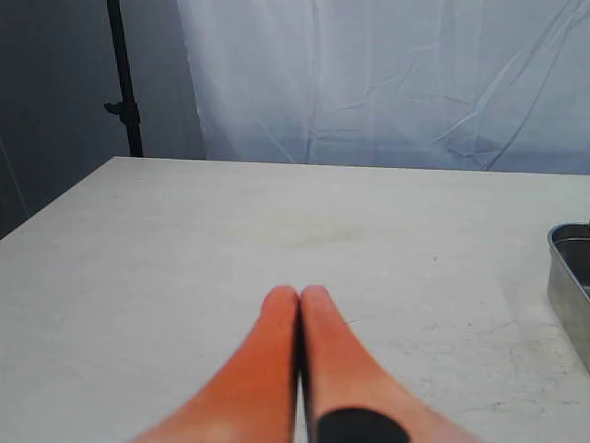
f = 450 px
- I'm trying to figure out how much farther back the point at x=16, y=134 is than the point at x=298, y=94. Any idea? (Unit: metres)
- 0.179 meters
- Could you estimate how far the point at x=348, y=289 is from the camera? (Unit: metres)
- 0.435 meters
- Determine whether the point at x=336, y=317 is positioned at a distance of less than 0.05 meters from the camera. Write 1 for yes and 0 for no.
- 0
- Depth-wise, the point at x=302, y=329 or the point at x=498, y=102: which comes first?
- The point at x=302, y=329
- Could you estimate how far the point at x=105, y=362 is from the camera? (Unit: metres)
- 0.365 meters
